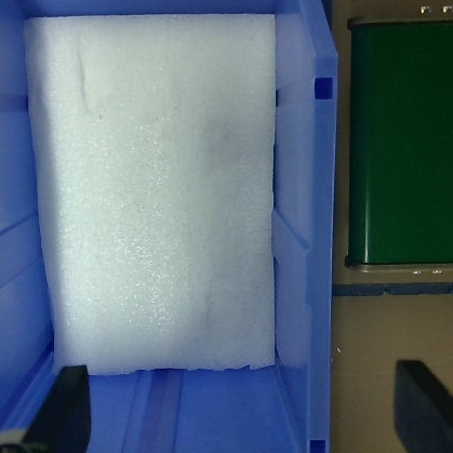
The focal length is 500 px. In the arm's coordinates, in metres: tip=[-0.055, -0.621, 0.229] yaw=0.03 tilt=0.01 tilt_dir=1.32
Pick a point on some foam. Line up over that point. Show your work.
Foam: pixel (154, 106)
Where the gripper would land: (217, 246)
Offset right in the picture ≈ -0.043 m
Offset up in the picture ≈ 0.099 m
Picture right, in the arm's axes = (cos(yaw), sin(yaw)) = (cos(0.03), sin(0.03)) = (1.000, 0.030)
Picture up, in the arm's axes = (-sin(yaw), cos(yaw)) = (-0.030, 1.000)
Move = offset right · picture right + offset up · picture up = -0.043 · (1.000, 0.030) + 0.099 · (-0.030, 1.000) = (-0.046, 0.098) m
Goal = tip + move = (-0.055, -0.621) + (-0.046, 0.098) = (-0.101, -0.523) m
Length of the move = √((-0.046)² + 0.098²) = 0.108 m
Lined up before the move (within 0.02 m)? 0.108 ≥ 0.02, so no
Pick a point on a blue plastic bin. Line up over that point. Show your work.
Blue plastic bin: pixel (271, 409)
Where the gripper would land: (217, 246)
Offset right in the picture ≈ 0.034 m
Offset up in the picture ≈ -0.103 m
Picture right, in the arm's axes = (cos(yaw), sin(yaw)) = (cos(0.03), sin(0.03)) = (1.000, 0.030)
Picture up, in the arm's axes = (-sin(yaw), cos(yaw)) = (-0.030, 1.000)
Move = offset right · picture right + offset up · picture up = 0.034 · (1.000, 0.030) + (-0.103) · (-0.030, 1.000) = (0.037, -0.102) m
Goal = tip + move = (-0.055, -0.621) + (0.037, -0.102) = (-0.018, -0.723) m
Length of the move = √(0.037² + (-0.102)²) = 0.109 m
Lined up before the move (within 0.02 m)? 0.109 ≥ 0.02, so no
